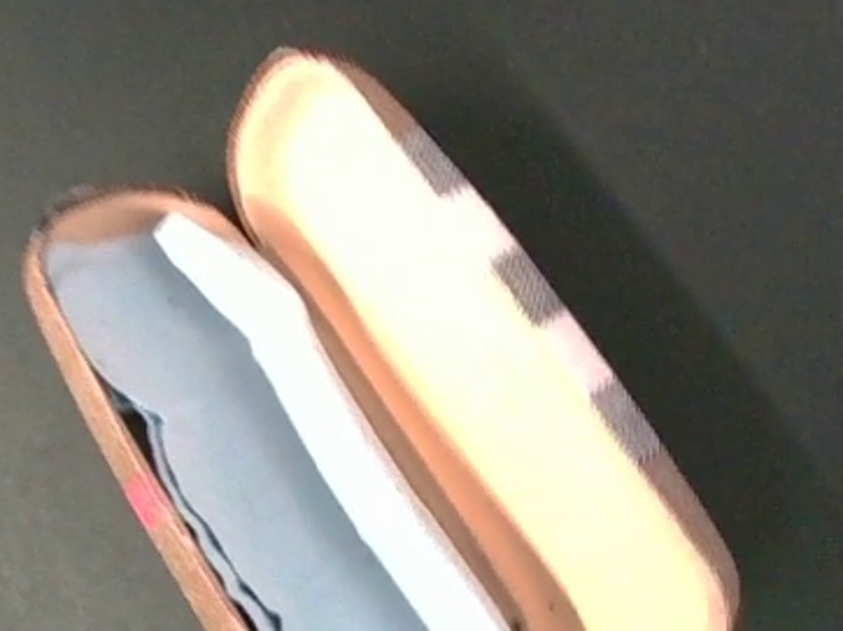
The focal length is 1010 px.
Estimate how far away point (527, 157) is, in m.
0.262
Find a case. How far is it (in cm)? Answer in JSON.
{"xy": [525, 490], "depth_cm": 23.0}
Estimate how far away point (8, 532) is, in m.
0.253
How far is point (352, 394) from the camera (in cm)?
23.6
